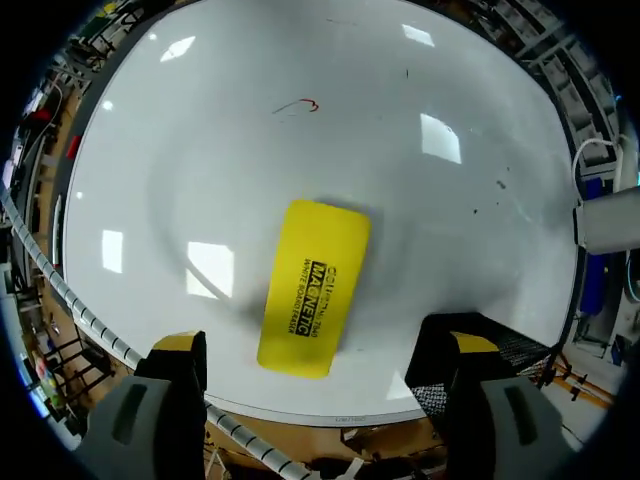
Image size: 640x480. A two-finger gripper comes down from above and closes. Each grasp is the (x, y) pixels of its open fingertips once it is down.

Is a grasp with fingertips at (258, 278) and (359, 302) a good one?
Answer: Yes

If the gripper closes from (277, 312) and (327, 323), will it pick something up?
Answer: No

